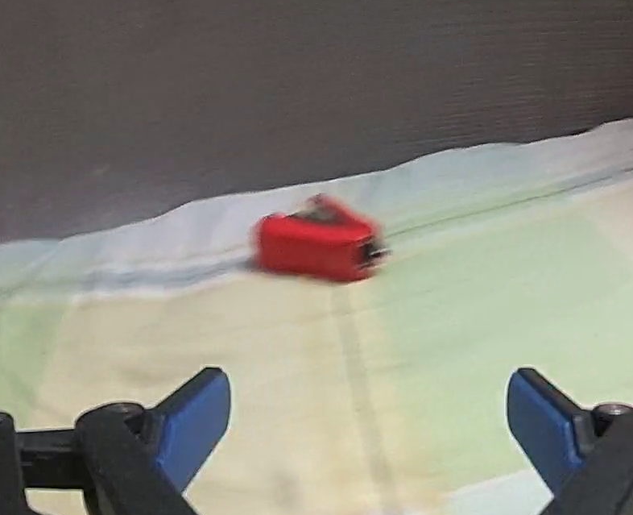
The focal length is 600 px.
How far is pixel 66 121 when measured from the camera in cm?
37.6

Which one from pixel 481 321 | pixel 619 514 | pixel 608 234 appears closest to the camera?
pixel 619 514

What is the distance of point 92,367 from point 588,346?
0.721 feet

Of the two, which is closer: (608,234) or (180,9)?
(608,234)

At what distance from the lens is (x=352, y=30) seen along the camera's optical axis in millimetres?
376

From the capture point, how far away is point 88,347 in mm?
274

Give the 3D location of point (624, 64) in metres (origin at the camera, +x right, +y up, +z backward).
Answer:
(0.236, 0.149, -0.404)

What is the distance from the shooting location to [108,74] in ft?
1.201

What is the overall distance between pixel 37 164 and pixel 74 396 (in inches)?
8.15

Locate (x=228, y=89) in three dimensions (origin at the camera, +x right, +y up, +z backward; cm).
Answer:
(-5.9, 11.0, -38.4)

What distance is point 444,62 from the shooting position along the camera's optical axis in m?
0.393

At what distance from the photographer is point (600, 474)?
0.073 meters

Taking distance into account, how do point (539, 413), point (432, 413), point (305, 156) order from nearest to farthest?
point (539, 413) < point (432, 413) < point (305, 156)

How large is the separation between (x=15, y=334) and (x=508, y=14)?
37.0cm

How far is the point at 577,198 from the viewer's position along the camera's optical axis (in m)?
0.334

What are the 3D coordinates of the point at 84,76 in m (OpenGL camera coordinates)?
(-0.155, 0.118, -0.364)

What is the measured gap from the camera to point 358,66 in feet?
1.275

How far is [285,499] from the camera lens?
7.64 inches

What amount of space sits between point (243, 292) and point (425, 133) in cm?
19.4

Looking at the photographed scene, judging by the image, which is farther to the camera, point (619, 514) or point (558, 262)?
point (558, 262)

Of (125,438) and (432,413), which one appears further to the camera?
(432,413)

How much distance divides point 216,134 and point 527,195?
206mm

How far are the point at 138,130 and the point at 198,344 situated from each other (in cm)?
18.4
